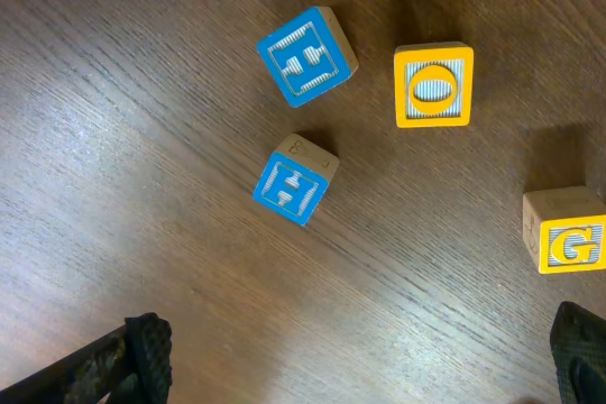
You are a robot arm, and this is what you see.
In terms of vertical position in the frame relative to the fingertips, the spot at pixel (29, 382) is further down.
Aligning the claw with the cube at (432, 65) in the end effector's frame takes 3.3 centimeters right and 5.8 centimeters up.
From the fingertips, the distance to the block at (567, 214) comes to 12.5 centimeters.
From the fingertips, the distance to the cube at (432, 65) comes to 10.3 centimeters.
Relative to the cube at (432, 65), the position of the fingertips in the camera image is lower.
